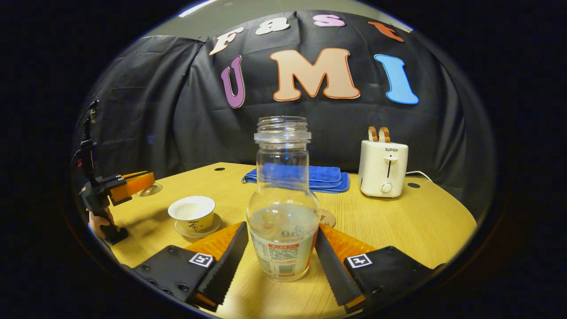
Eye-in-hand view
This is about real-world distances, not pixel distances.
Distance (point (193, 156), point (321, 195)) - 32.4 in
more remote of point (286, 81) and point (321, 195) - point (286, 81)
camera range to point (291, 141) - 3.5 in
